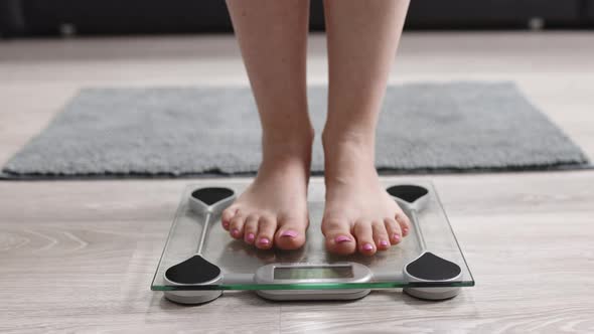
Query: Measure longest side of the digital display near (312, 273). Tell me briefly.
Result: The true length of the digital display near (312, 273), not its pixel size, is 7.6 centimeters.
Query: Measure longest side of the scale platform near (308, 265). Tell me briefly.
Result: The true length of the scale platform near (308, 265), not its pixel size, is 29.7 centimeters.
Query: Please tell me the depth of the scale platform near (308, 265) as seen from the camera. Tell me briefly.
Result: From the lens, the scale platform near (308, 265) is about 111.5 centimeters away.
